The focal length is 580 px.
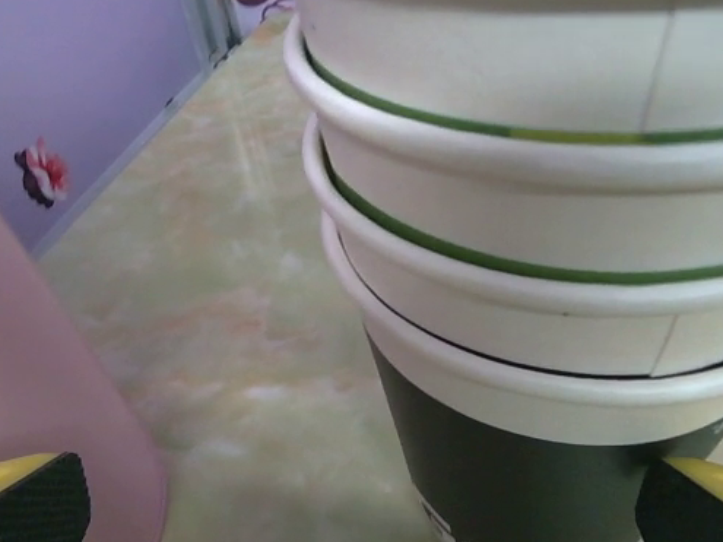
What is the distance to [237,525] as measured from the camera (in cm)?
17.8

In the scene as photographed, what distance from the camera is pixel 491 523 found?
11.7cm

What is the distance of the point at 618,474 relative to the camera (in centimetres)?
9.3

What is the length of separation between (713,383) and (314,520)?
134 mm

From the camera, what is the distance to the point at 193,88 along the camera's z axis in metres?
0.505

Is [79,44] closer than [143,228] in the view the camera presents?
No

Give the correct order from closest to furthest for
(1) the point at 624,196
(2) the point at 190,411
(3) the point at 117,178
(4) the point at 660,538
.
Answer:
1. (1) the point at 624,196
2. (4) the point at 660,538
3. (2) the point at 190,411
4. (3) the point at 117,178

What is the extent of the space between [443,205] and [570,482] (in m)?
0.058

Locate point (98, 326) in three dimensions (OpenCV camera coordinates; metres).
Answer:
(-0.115, 0.024, 0.249)

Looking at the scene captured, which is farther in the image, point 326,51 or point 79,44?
point 79,44

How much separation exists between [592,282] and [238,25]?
528 millimetres

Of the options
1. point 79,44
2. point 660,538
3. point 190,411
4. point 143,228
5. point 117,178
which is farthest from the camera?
point 79,44

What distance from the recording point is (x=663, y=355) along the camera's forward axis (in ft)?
0.234

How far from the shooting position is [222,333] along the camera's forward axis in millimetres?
237

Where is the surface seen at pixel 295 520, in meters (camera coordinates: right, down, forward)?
(-0.020, 0.077, 0.177)

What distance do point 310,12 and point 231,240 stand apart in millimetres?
222

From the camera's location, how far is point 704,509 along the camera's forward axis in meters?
0.076

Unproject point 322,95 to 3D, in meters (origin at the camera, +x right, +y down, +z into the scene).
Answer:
(-0.005, -0.022, 0.071)

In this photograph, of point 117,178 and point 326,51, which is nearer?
point 326,51

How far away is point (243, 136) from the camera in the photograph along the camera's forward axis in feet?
1.161

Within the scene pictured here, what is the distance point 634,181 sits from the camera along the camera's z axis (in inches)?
2.12

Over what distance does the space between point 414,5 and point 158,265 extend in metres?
0.244

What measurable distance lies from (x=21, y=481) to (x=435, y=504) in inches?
3.47
